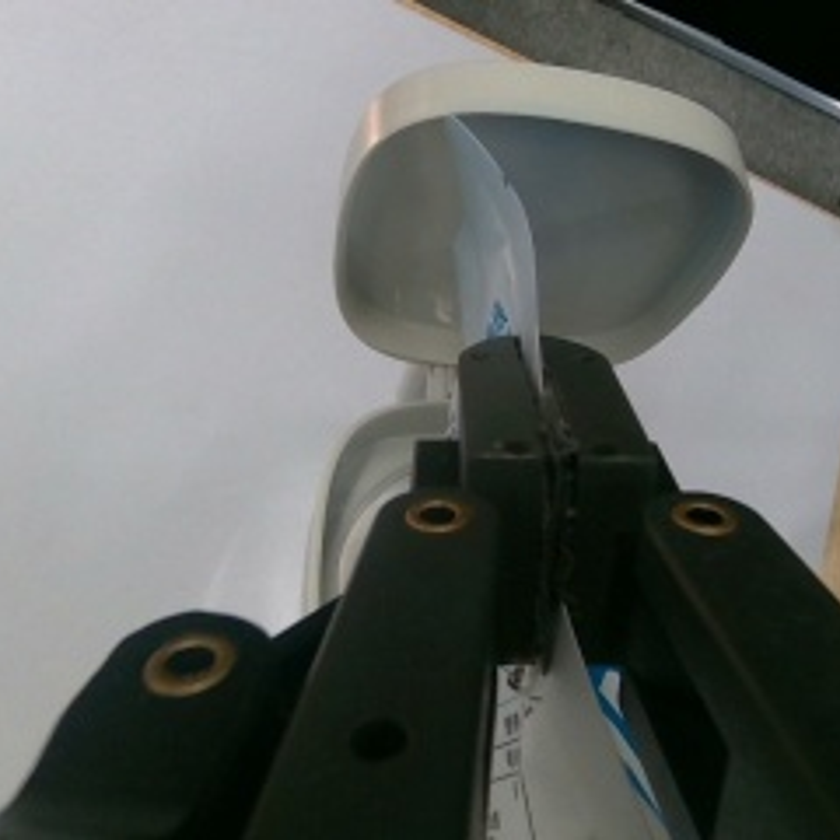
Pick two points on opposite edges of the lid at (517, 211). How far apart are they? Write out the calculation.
True span ≈ 7.2 cm
Opposite edges: (341, 211), (750, 211)
Span in pixels = 750 - 341 = 409 px
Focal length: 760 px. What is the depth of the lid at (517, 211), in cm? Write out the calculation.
Distance from the camera = focal length * true span / span in pixels = 760 * 7.2 / 409 = 13.4 cm
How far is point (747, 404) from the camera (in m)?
0.329
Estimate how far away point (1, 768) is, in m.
0.217
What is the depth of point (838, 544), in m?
0.319
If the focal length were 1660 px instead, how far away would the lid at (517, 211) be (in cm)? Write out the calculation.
Distance from the camera = focal length * true span / span in pixels = 1660 * 7.2 / 409 = 29.2 cm
